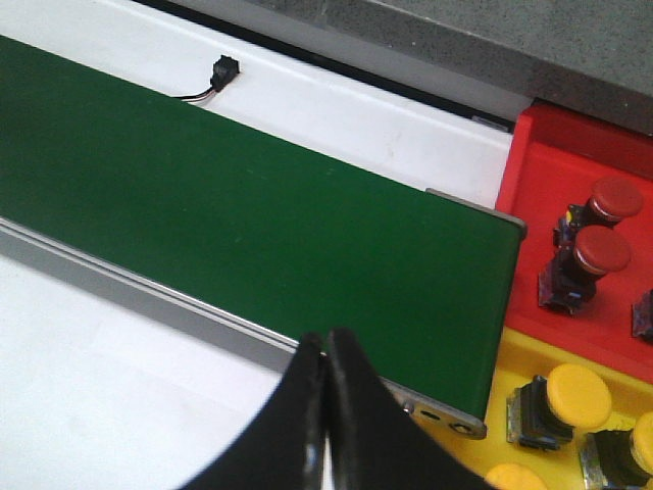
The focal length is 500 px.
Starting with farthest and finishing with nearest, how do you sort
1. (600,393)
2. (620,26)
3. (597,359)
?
(620,26), (597,359), (600,393)

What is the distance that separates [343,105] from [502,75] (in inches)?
6.07

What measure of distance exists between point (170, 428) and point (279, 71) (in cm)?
36.4

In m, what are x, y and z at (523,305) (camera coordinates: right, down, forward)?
(0.163, 0.059, 0.411)

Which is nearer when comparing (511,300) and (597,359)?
(597,359)

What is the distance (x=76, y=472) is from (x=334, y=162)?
0.894ft

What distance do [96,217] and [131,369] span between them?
0.11m

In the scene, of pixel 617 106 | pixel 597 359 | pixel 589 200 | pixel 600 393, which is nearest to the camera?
pixel 600 393

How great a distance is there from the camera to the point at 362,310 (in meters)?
0.33

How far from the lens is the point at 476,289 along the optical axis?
34.1 cm

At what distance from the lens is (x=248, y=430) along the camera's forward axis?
0.08 metres

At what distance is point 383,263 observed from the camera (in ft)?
1.13

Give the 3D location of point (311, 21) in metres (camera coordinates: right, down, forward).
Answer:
(-0.011, -0.210, 0.501)

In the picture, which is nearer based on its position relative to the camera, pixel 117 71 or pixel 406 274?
pixel 406 274

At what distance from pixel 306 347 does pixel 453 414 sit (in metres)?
0.22

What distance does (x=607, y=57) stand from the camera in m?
0.45

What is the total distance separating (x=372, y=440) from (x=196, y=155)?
1.104 ft

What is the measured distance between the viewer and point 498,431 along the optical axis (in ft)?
1.17

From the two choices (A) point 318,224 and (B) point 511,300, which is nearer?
(A) point 318,224

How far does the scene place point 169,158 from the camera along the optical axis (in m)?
0.38

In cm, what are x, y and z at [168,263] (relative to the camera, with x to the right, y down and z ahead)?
(-10.1, 2.0, 33.0)

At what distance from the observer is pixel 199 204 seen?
1.172ft

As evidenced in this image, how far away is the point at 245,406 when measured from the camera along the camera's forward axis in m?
0.35
